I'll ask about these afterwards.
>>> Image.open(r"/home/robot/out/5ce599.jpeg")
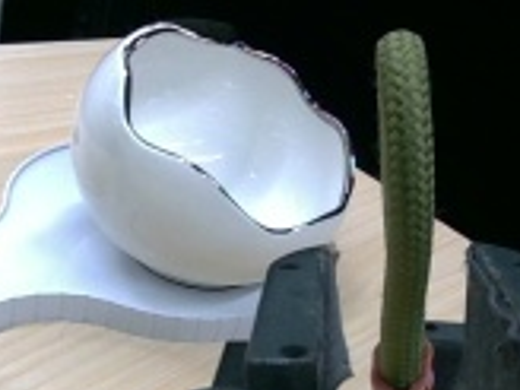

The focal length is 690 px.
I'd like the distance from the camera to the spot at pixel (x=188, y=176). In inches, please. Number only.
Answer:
11.2
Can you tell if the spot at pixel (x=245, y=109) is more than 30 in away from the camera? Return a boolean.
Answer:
False
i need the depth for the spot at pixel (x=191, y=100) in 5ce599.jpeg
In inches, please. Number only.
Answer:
14.9
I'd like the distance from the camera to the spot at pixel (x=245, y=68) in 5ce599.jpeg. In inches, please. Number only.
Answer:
14.6
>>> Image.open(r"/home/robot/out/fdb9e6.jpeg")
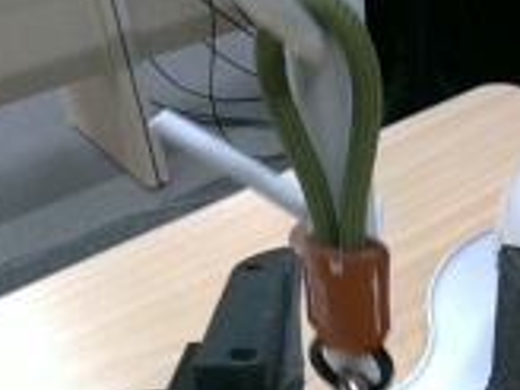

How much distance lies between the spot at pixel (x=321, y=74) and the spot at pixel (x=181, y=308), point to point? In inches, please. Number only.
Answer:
10.0
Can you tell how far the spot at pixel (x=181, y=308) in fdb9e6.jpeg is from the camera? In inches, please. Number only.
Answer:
15.4
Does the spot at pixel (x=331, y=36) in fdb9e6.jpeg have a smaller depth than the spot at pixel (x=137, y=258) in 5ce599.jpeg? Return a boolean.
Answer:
True
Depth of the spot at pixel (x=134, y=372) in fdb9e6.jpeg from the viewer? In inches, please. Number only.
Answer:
13.9
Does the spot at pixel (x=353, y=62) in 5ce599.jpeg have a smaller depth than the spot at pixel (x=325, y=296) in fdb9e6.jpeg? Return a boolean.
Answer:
False
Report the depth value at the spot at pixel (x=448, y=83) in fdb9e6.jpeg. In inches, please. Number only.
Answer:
55.5
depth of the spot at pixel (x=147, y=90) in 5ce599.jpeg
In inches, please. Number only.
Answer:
13.6
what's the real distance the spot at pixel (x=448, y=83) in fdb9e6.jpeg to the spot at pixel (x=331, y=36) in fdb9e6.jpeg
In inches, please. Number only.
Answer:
52.1
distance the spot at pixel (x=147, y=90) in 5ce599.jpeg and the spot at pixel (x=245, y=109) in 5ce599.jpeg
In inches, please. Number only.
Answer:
2.4
